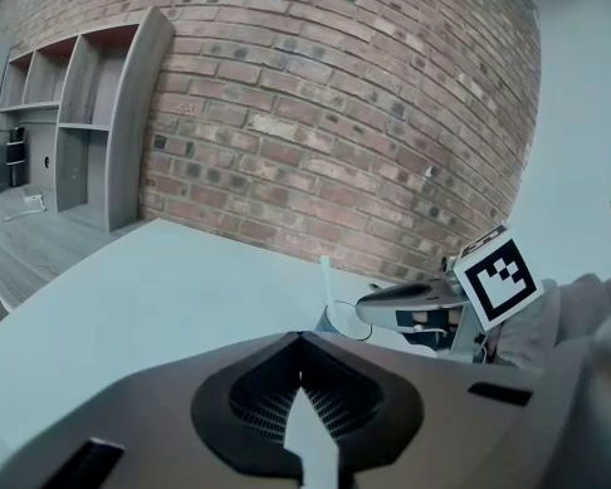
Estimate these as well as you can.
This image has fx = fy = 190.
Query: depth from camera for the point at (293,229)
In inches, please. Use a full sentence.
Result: The point at (293,229) sits 22 in from the camera.
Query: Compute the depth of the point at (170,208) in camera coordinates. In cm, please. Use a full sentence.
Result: The distance between the lens and the point at (170,208) is 49 cm.
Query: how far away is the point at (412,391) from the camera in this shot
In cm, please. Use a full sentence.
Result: In this image, the depth of the point at (412,391) is roughly 4 cm.
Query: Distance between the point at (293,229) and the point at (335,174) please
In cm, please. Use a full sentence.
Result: The 3D distance between the point at (293,229) and the point at (335,174) comes to 19 cm.
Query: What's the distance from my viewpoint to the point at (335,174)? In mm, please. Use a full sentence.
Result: The point at (335,174) is at a depth of 495 mm.
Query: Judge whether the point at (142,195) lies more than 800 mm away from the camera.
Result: nope
